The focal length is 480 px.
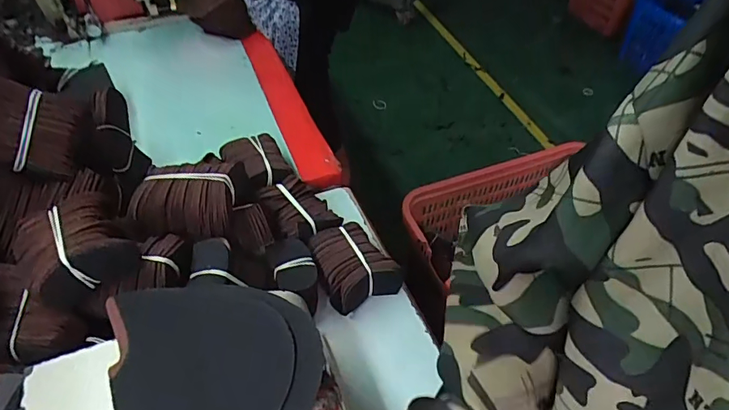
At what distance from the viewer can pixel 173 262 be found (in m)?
0.462

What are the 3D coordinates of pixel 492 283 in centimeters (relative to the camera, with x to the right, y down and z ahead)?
(7.4, 4.5, 27.8)

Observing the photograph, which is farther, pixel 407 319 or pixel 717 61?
pixel 407 319

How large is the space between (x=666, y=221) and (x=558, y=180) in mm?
121

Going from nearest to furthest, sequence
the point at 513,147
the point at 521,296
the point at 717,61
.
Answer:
the point at 717,61, the point at 521,296, the point at 513,147

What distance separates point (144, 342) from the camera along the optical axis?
37.5 cm

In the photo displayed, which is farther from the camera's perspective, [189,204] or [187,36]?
[187,36]

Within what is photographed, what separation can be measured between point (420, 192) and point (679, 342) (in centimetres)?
106.2

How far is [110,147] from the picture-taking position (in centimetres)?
58.6

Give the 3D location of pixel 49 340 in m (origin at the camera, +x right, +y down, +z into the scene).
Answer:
(-0.272, 0.117, 0.416)

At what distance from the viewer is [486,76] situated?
225.8cm

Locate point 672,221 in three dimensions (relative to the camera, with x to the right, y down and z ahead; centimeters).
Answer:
(14.4, 0.8, 22.6)

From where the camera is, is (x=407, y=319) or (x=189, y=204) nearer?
(x=189, y=204)

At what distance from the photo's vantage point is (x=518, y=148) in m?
2.027

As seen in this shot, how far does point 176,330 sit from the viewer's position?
383mm

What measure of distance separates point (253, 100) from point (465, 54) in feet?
5.761

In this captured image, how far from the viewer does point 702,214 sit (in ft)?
0.719

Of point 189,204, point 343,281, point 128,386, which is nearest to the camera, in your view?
point 128,386

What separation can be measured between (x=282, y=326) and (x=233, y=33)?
74.5cm

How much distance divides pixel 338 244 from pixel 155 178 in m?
0.214

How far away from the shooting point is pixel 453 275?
13.74 inches

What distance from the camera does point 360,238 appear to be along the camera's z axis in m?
0.579

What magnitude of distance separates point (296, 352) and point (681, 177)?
0.282 meters
